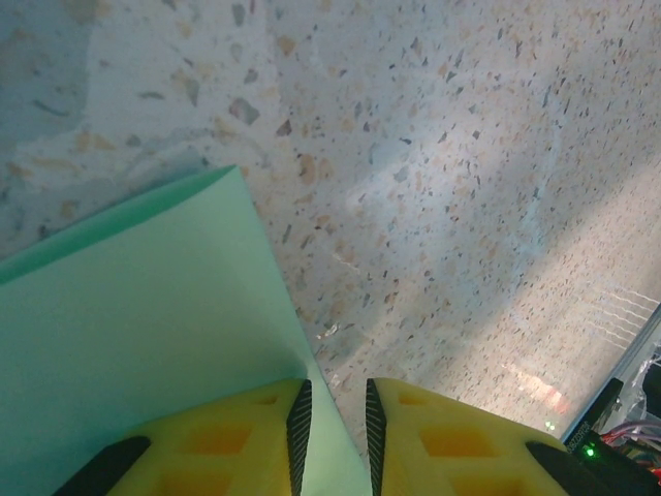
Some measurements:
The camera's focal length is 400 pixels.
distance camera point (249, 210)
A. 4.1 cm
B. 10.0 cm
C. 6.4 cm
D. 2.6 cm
C

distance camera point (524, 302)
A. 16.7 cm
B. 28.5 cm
A

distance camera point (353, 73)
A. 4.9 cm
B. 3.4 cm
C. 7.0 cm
C

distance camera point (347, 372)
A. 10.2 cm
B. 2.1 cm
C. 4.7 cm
A

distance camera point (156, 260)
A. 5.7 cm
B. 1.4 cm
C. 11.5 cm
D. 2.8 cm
A

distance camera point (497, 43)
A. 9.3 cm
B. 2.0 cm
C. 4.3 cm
A

